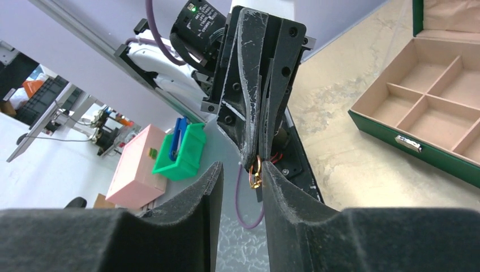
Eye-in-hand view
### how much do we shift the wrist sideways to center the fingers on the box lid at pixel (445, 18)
Right 30.9 centimetres.

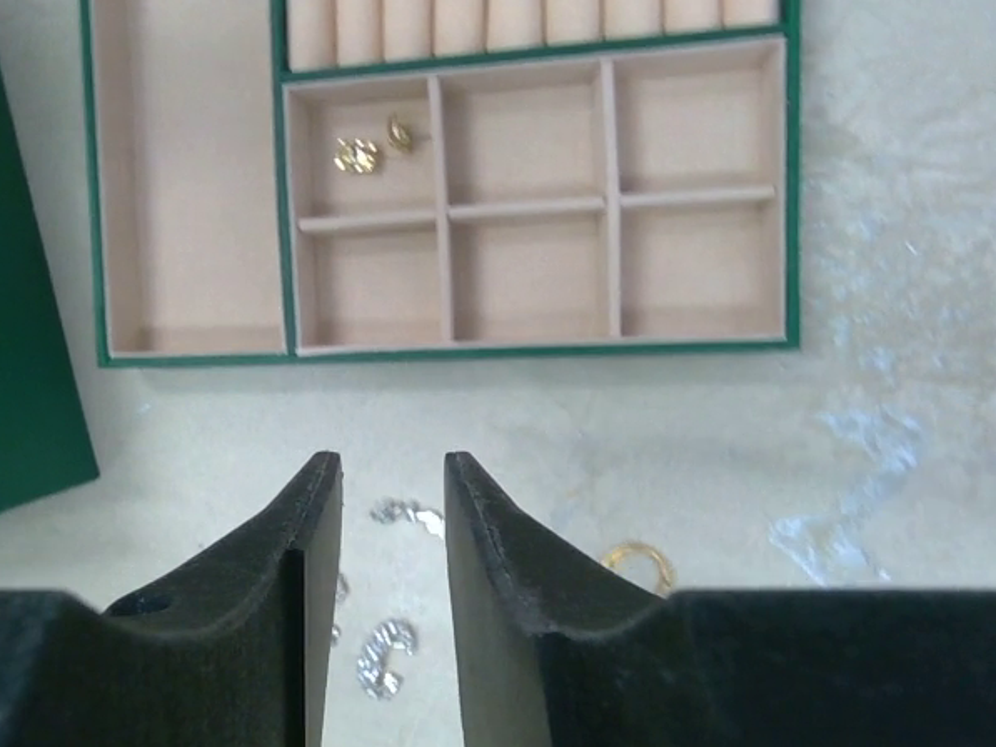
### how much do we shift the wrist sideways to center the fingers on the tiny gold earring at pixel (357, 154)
Left 1.2 centimetres.

